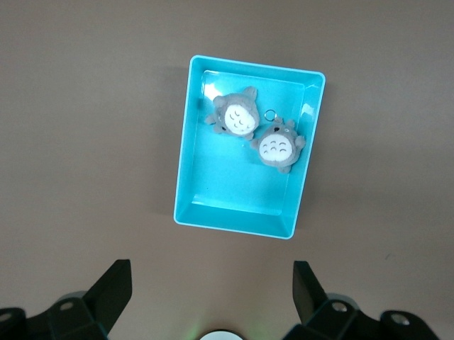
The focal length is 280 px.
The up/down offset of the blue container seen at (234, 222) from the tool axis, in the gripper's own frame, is 8 cm down.
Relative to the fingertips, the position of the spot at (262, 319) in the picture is lower.
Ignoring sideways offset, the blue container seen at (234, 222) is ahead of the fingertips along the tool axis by 42 cm.
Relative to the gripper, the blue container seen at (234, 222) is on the right.
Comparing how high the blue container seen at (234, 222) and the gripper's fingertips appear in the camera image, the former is higher.
